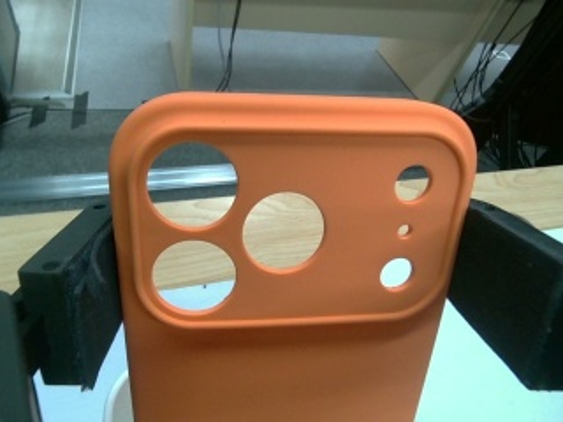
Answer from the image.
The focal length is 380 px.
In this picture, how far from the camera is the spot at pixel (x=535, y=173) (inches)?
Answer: About 20.5 in
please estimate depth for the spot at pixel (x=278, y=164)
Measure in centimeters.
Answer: About 7.4 cm
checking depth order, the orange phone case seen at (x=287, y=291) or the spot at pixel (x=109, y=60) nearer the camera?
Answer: The orange phone case seen at (x=287, y=291)
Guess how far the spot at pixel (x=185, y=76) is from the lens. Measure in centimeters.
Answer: About 146.3 cm
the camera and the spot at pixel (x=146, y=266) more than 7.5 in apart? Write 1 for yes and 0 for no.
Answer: 0
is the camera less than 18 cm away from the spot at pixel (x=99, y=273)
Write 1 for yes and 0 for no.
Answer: 1
